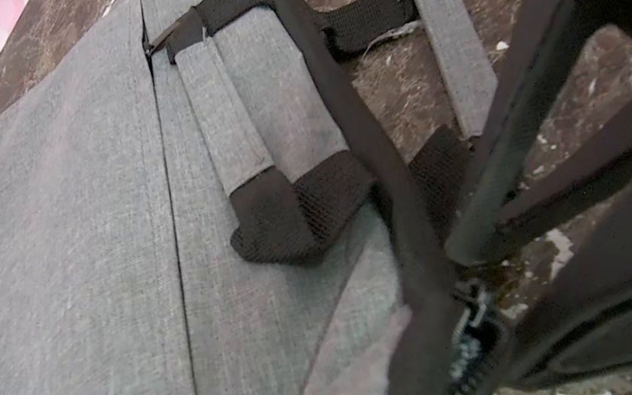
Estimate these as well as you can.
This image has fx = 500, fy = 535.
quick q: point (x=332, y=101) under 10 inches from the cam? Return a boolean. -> true
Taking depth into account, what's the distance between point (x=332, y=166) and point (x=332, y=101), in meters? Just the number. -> 0.029
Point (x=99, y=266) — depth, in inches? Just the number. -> 6.8
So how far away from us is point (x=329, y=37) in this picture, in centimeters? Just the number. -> 27.5
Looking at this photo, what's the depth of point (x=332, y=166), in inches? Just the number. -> 6.1
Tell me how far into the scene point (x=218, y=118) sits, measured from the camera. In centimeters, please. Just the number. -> 19.2
